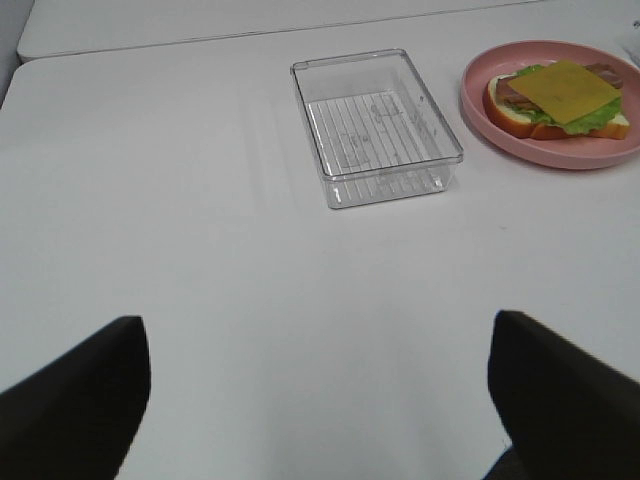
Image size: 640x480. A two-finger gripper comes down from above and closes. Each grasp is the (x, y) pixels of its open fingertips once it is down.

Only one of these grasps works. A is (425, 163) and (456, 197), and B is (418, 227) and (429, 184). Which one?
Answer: A

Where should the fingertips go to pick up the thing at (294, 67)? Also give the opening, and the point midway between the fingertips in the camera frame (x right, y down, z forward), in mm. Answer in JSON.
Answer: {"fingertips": [[396, 119], [452, 121]], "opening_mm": 59, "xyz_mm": [114, -105, 531]}

